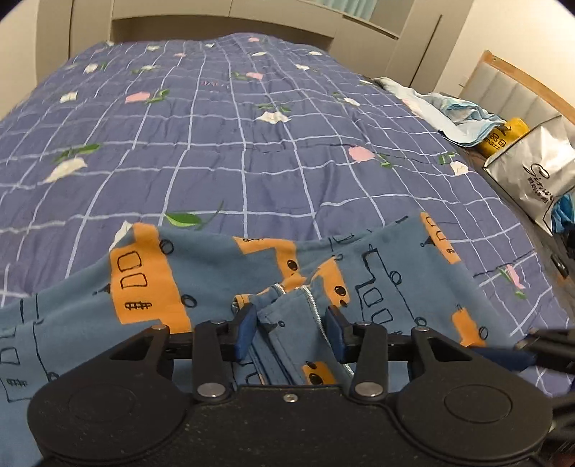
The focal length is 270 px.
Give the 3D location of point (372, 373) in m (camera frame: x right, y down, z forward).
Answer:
(0.022, 0.034, 0.065)

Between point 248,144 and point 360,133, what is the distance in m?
0.19

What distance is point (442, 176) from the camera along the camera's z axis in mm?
387

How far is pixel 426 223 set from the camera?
0.701 feet

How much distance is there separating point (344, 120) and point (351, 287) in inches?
12.91

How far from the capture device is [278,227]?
0.720ft

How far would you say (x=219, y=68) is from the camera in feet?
1.74

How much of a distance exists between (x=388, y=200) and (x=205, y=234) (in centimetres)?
19.1

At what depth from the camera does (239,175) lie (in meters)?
0.26

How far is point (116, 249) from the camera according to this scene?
0.15 metres

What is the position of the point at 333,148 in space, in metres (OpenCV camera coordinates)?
(0.056, -0.128, 0.331)

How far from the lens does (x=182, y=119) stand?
0.31 m

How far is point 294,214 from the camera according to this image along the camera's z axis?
23.6 cm

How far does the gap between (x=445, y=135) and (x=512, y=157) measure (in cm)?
25.0

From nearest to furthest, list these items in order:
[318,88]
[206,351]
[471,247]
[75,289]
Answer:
1. [206,351]
2. [75,289]
3. [471,247]
4. [318,88]

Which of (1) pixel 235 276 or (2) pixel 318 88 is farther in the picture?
(2) pixel 318 88

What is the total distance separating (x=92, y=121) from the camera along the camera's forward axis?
263 mm

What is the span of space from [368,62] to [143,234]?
1981 mm

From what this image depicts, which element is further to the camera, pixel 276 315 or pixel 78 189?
pixel 78 189

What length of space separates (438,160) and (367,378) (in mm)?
495

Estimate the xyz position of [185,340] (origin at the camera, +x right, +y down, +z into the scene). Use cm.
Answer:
(-3.8, 3.3, 8.8)

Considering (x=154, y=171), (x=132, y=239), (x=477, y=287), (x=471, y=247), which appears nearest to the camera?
(x=132, y=239)

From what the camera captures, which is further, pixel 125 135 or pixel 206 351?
pixel 125 135
